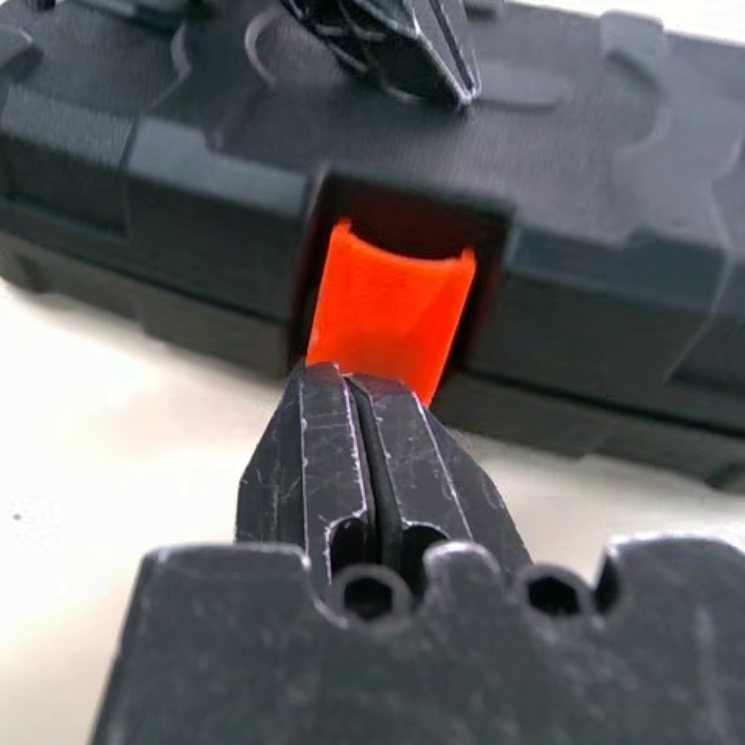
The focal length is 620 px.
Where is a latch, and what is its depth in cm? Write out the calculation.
Position in the image: (395, 306)
Opposite edges: (318, 297), (457, 328)
Size in pixels = √((457 - 318)² + (328 - 297)²) = 142 px
Actual size ≈ 2.8 cm
Depth = focal length × actual size / size in pixels = 620 × 2.8 / 142 = 12.2 cm
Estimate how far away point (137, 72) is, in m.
0.136
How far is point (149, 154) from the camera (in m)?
0.122
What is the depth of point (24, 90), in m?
0.128
